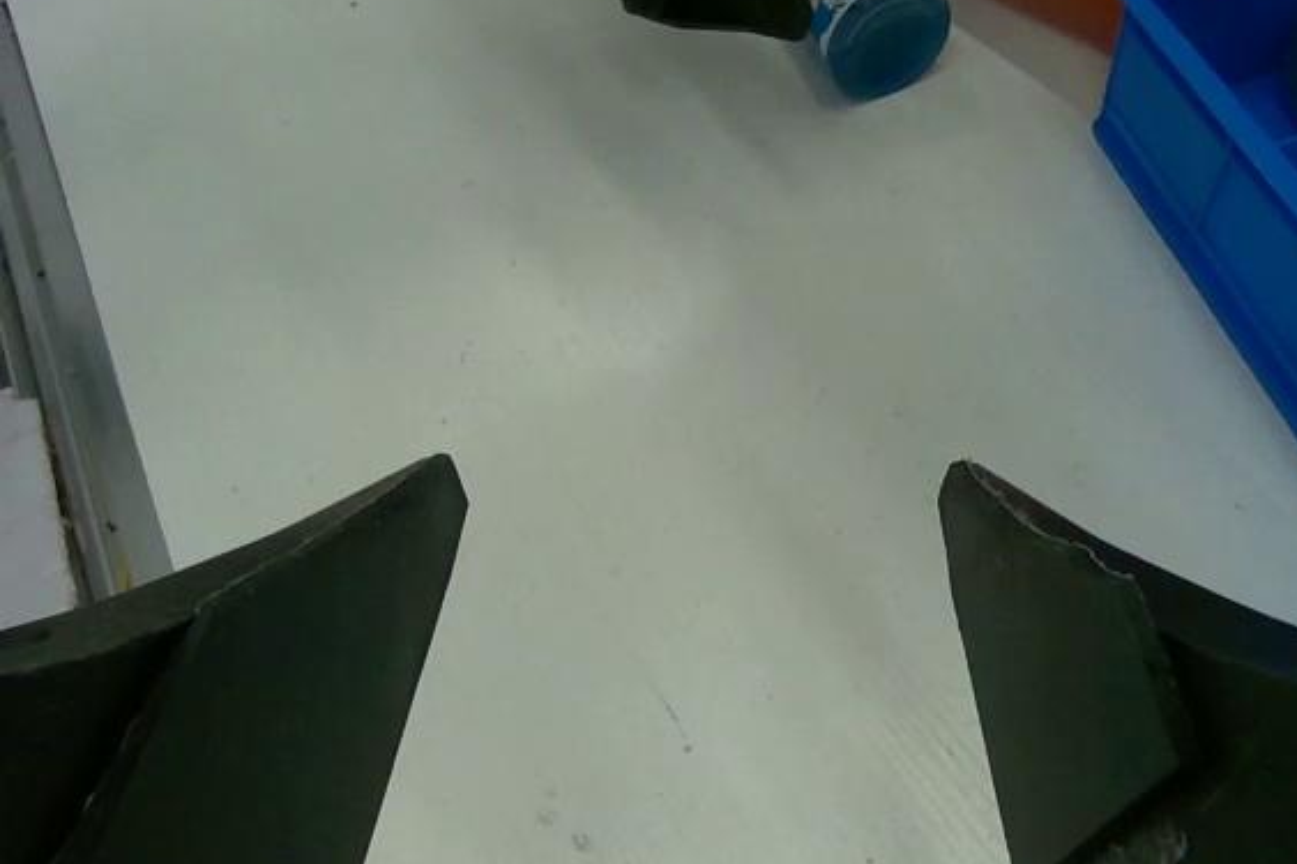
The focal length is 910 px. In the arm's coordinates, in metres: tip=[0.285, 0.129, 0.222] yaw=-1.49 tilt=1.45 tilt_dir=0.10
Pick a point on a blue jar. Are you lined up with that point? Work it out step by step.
Blue jar: pixel (883, 21)
Where the gripper would land, going straight down: (799, 731)
Gap right in the picture ≈ 0.052 m
Gap up in the picture ≈ 0.309 m
Picture right, in the arm's axes = (cos(yaw), sin(yaw)) = (cos(-1.49), sin(-1.49)) = (0.081, -0.997)
Picture up, in the arm's axes = (-sin(yaw), cos(yaw)) = (0.997, 0.081)
Move = gap right · picture right + gap up · picture up = 0.052 · (0.081, -0.997) + 0.309 · (0.997, 0.081) = (0.312, -0.027) m
Goal = tip + move = (0.285, 0.129) + (0.312, -0.027) = (0.597, 0.102) m
Length of the move = √(0.312² + (-0.027)²) = 0.313 m
Lined up (within 0.02 m)? 0.313 ≥ 0.02, so no
